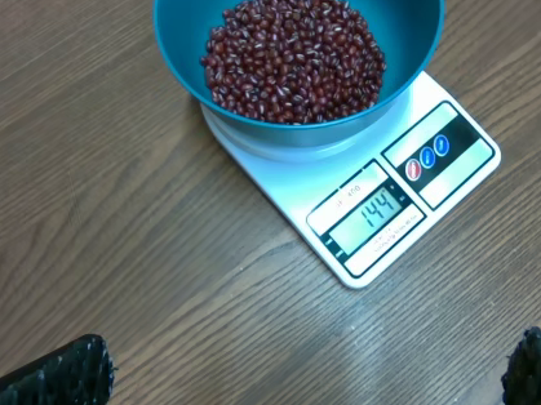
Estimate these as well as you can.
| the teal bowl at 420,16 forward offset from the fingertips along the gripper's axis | 9 inches |
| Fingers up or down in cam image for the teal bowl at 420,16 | Up |
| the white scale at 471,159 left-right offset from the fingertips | 4 inches to the right |
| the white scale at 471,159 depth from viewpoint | 12 inches |
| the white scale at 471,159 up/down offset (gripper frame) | 1 inch down |
